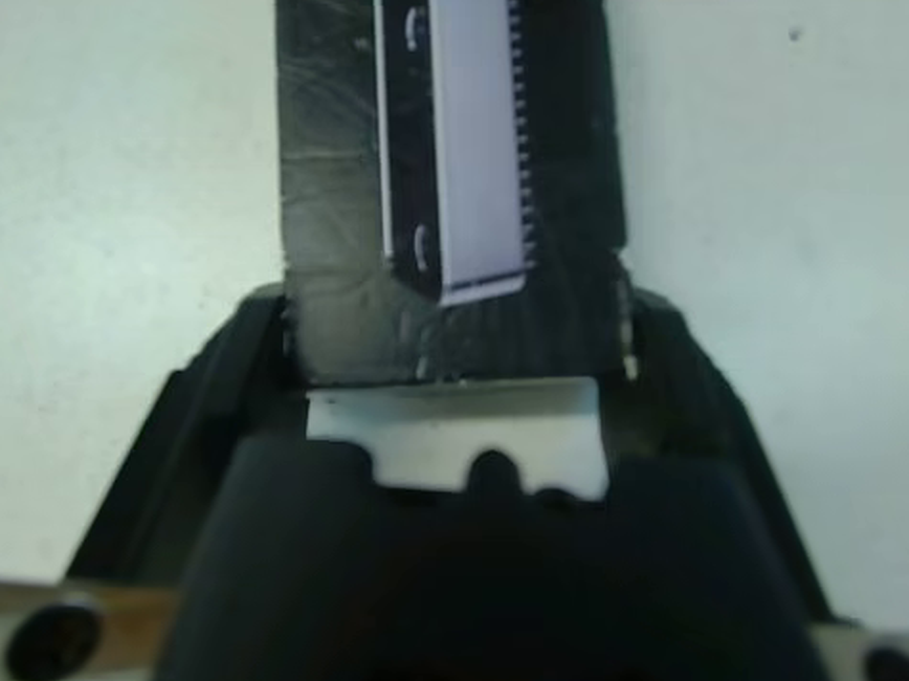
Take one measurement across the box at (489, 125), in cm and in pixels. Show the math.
True size ~ 5.5 cm
Edge pixels: (280, 136), (614, 120)
Size in the image = sqrt((614 - 280)**2 + (136 - 120)**2) = 334 px
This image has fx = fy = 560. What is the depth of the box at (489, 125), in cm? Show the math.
Distance from the camera = focal length * true size / size in the image = 560 * 5.5 / 334 = 9.2 cm
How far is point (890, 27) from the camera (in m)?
0.127
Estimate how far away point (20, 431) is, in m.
0.102
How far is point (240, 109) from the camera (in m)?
0.111
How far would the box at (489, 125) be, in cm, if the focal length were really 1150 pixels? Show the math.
Distance from the camera = focal length * true size / size in the image = 1150 * 5.5 / 334 = 18.9 cm
